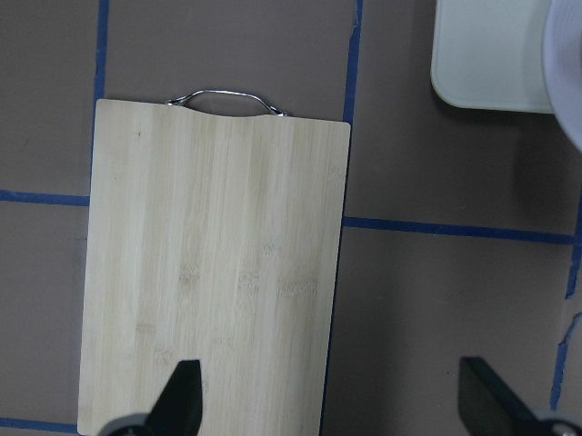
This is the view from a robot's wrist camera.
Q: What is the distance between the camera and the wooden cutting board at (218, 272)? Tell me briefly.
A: The wooden cutting board at (218, 272) sits 0.406 m from the camera.
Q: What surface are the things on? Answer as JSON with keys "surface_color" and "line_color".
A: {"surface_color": "dark grey", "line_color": "blue"}
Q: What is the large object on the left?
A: A wooden cutting board
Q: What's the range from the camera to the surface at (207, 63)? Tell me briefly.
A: In camera coordinates, the surface at (207, 63) has a depth of 0.398 m.
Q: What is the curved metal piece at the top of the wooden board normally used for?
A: Carrying or hanging the board
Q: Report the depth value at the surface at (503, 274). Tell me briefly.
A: The surface at (503, 274) sits 0.408 m from the camera.
